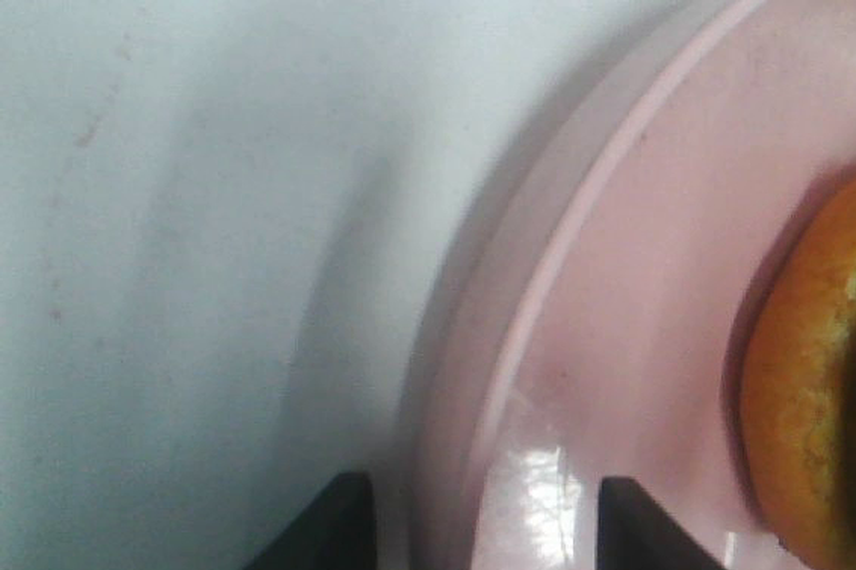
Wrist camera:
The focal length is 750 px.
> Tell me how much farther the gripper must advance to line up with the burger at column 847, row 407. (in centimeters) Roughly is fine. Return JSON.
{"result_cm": 3}
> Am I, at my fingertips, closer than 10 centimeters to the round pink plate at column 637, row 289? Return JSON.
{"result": true}
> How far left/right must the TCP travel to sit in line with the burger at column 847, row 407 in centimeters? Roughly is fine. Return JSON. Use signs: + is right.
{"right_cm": 7}
